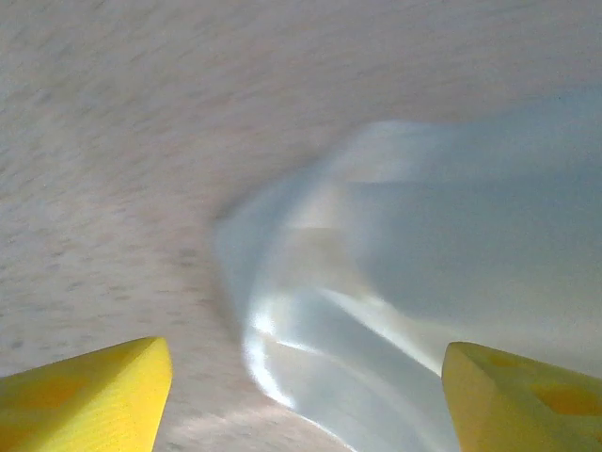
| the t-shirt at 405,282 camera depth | 22 cm |
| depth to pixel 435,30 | 22 cm |
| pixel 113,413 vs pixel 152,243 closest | pixel 113,413 |
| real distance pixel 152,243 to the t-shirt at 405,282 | 15 cm |
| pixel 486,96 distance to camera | 23 cm |
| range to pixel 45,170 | 18 cm |
